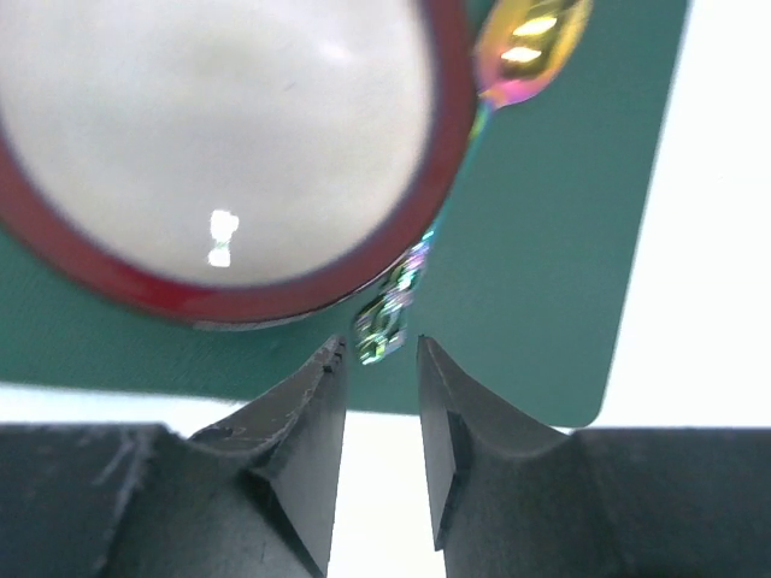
Q: How far are the tips of the gripper jaws from the green placemat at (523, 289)? Report lengths in cm. A rough figure will do. Just the number.
A: 12
Q: Determine the left-right offset of the spoon from the fingertips. Report lengths in cm. A rough figure will do. Just the number. Positive means right.
A: 6
Q: From the fingertips, how far forward (along the gripper axis) is the spoon? Report lengths in cm. A rough figure will do. Just the number.
A: 14
